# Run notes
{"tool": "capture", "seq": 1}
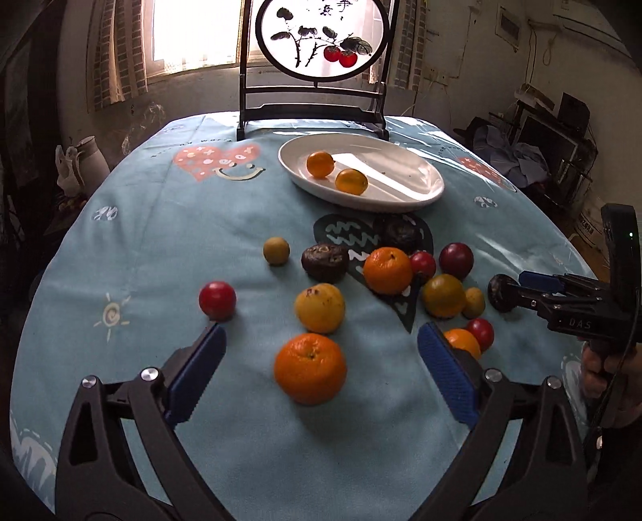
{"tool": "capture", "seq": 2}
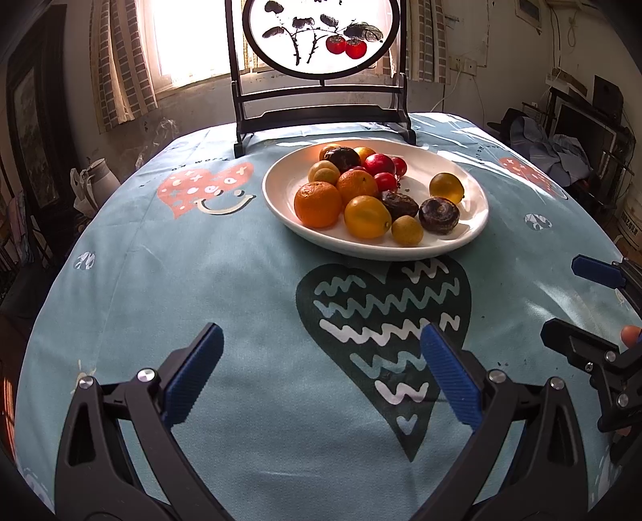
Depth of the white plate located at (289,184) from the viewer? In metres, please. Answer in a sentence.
The white plate located at (289,184) sits about 0.30 meters away.
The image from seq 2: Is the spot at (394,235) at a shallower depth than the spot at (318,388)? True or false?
false
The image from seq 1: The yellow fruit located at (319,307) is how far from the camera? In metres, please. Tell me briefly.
Around 0.17 meters.
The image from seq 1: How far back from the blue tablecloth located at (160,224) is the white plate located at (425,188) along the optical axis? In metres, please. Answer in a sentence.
It's 0.11 meters farther away.
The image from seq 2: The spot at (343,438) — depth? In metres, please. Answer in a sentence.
That's 0.11 meters.
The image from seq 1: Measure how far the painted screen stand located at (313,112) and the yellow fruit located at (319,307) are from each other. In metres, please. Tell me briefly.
Estimated: 0.53 meters.
